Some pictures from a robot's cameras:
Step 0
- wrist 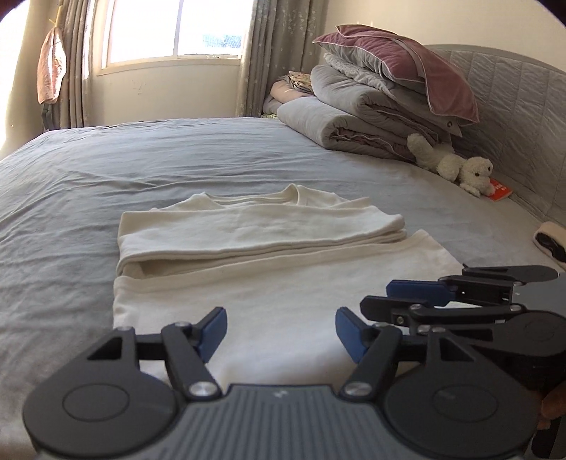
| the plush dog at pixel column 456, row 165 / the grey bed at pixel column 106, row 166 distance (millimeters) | 988 |
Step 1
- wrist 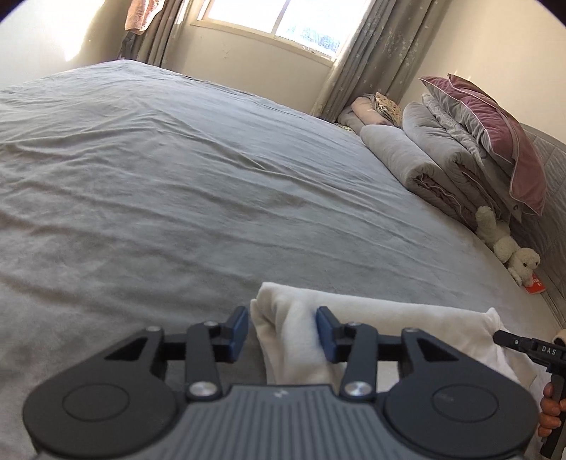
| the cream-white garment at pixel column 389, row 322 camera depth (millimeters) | 188 |
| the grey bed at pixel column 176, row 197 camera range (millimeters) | 262 |
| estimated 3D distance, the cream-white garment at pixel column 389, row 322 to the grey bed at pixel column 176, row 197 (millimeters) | 236 |
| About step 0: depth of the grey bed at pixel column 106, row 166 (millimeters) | 503 |
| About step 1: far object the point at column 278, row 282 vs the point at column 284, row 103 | point at column 284, row 103 |
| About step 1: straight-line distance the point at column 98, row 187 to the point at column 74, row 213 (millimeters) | 50 |
